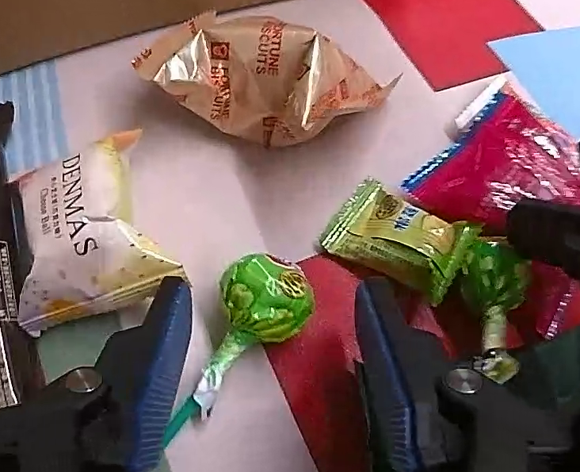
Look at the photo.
green lollipop position in the image - (265, 289)
point (471, 301) camera depth - 0.139 meters
distance from camera to the gold biscuit bag at pixel (267, 79) - 0.146 meters
table in frame - YES
